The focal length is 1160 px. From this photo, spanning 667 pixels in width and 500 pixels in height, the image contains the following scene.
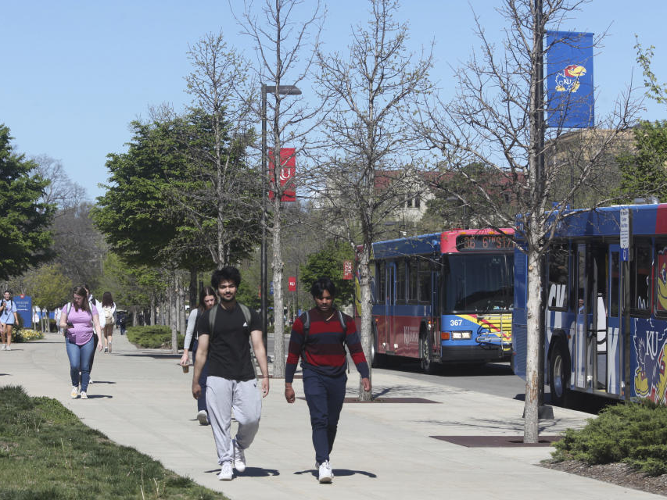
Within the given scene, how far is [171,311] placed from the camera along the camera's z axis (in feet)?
146

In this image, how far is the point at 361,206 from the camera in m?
18.6

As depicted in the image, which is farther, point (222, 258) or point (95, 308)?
point (222, 258)

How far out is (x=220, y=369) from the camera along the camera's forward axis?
979cm

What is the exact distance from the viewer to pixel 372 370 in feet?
96.0

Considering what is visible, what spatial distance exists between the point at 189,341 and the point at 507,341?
511 inches

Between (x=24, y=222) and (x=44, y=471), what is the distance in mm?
46311

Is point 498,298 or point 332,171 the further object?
point 498,298

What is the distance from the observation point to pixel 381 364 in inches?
1233

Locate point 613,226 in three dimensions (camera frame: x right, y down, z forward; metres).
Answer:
(3.94, -0.34, 16.33)

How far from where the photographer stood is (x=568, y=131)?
13.6m

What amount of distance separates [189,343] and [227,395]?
3.87m

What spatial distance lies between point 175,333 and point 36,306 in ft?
127

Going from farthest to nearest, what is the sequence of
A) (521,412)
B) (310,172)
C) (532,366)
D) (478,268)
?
(478,268) → (310,172) → (521,412) → (532,366)

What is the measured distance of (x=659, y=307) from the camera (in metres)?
15.0

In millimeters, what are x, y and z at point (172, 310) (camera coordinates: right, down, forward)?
(-6015, 2263, 43138)

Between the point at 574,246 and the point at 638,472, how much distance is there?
791cm

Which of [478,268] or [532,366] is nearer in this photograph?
[532,366]

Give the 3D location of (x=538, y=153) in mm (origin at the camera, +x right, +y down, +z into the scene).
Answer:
(2308, -1088, 13051)

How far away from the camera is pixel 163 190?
33335 millimetres

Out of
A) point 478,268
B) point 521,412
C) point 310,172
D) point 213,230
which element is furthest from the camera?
point 213,230

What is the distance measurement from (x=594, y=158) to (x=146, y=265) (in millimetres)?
26662

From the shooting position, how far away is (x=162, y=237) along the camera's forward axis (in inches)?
1405
